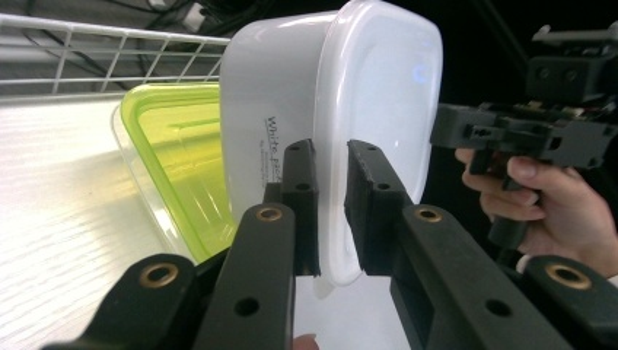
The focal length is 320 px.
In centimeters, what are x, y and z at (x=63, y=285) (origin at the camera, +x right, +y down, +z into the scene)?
(-15.1, 6.8, 19.3)

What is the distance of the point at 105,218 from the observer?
0.228 meters

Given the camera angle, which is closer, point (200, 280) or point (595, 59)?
point (200, 280)

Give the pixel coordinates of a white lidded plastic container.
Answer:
(365, 102)

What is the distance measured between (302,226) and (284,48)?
0.301 feet

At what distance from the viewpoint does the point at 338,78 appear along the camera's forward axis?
0.373 feet

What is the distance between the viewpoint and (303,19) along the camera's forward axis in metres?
0.141

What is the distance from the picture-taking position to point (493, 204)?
25.4cm

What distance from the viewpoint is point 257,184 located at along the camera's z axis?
0.180 m

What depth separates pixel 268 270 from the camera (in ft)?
0.190

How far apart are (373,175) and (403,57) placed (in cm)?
11.2

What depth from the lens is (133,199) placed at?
9.80 inches

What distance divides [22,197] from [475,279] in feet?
0.845

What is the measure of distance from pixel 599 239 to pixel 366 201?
0.257m

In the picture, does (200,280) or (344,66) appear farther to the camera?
(344,66)

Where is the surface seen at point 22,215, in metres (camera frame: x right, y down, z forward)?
(-0.179, 0.026, 0.197)

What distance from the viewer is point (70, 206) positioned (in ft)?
0.710

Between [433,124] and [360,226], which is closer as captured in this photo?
[360,226]

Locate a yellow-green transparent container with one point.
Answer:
[178, 159]
